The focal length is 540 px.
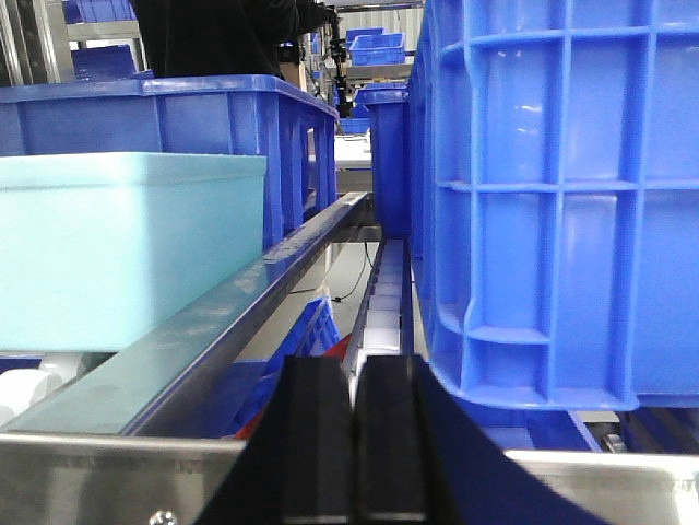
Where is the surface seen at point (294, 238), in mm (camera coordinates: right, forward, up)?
(-55, 539, 6)

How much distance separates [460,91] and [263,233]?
0.301 m

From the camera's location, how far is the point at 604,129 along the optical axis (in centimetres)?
18.7

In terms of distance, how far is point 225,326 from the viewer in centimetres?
27.5

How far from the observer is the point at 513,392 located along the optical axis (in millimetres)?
216

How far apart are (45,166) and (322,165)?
1.803 feet

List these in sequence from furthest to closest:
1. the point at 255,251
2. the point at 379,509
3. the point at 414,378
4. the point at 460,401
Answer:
the point at 255,251 > the point at 460,401 > the point at 414,378 > the point at 379,509

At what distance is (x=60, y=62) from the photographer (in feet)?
2.633

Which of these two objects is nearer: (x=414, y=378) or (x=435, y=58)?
(x=414, y=378)

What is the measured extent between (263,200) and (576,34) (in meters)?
0.334

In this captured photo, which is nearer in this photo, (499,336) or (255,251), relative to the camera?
(499,336)

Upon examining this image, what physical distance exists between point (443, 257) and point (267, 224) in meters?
0.274

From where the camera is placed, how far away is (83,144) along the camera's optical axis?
0.502m

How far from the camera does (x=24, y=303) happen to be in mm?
271

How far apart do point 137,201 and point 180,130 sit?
251 millimetres

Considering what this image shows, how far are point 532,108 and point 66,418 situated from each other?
20.2 centimetres

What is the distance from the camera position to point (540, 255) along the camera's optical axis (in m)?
0.200

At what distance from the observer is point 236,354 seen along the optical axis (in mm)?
289

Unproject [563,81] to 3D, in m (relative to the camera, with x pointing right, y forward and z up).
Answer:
(0.071, 0.181, 0.054)

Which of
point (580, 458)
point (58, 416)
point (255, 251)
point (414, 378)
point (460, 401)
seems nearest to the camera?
point (414, 378)

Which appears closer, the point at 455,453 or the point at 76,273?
the point at 455,453

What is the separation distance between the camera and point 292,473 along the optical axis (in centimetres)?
7.5

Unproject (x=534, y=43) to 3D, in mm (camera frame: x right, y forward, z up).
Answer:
(62, 181, 67)
